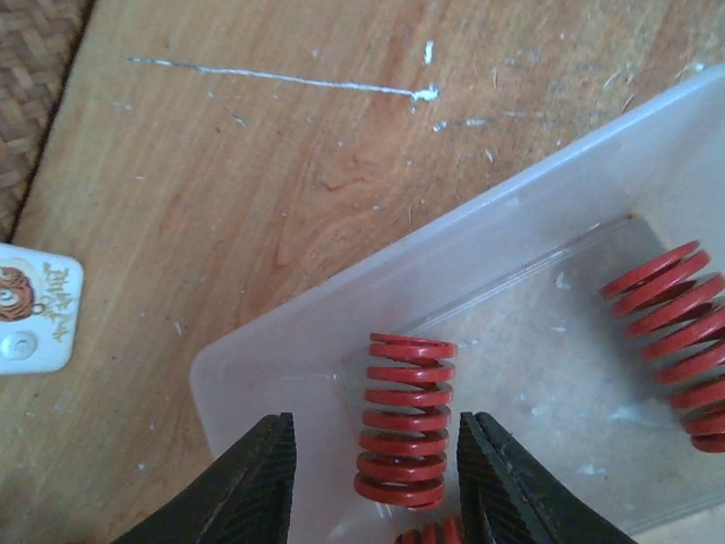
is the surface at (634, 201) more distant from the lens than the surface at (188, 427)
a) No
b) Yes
a) No
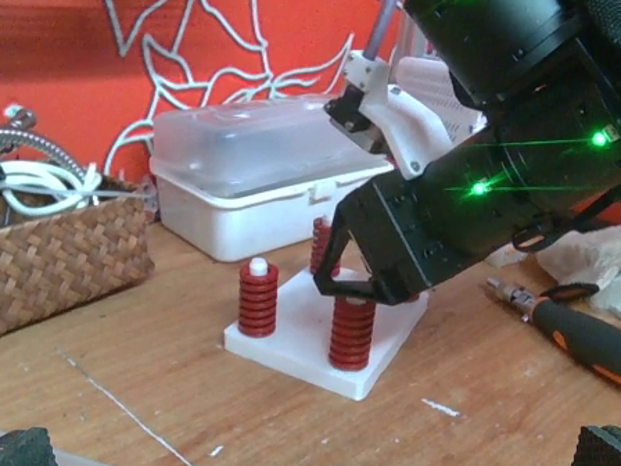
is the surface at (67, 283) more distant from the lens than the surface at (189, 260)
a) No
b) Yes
a) No
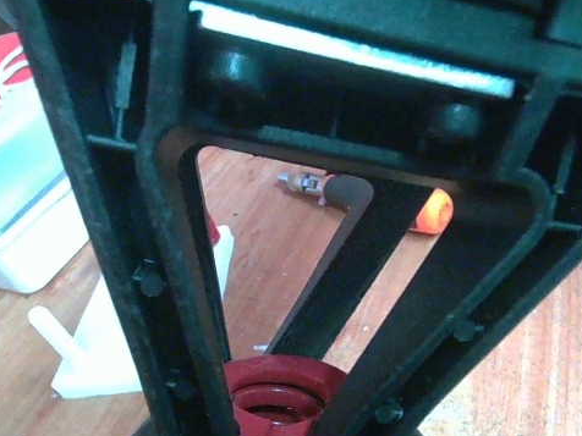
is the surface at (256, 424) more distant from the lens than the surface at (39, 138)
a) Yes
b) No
b) No
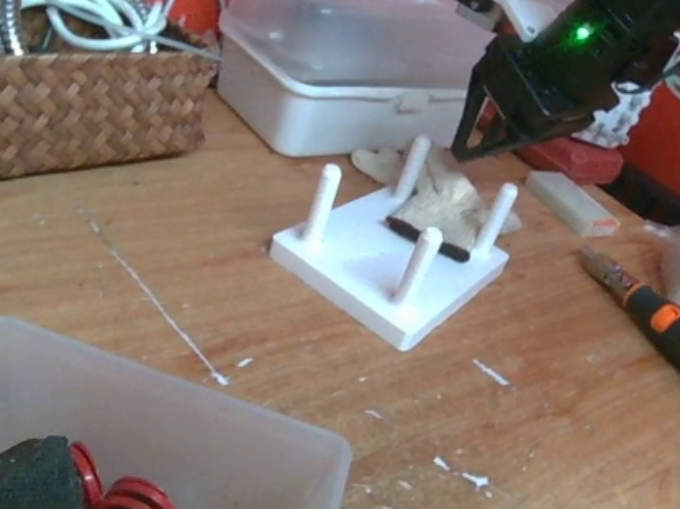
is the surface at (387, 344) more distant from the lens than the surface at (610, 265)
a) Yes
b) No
b) No
